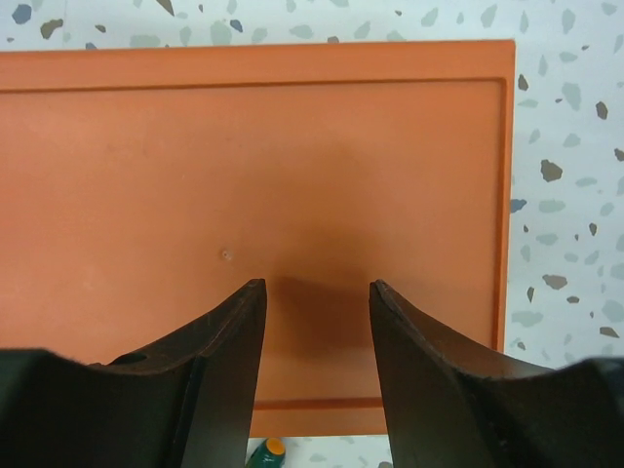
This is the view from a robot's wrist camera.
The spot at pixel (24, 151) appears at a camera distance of 15.0 cm.
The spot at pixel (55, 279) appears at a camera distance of 15.7 cm.
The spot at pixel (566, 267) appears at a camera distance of 30.8 cm.
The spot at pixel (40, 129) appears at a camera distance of 14.9 cm.
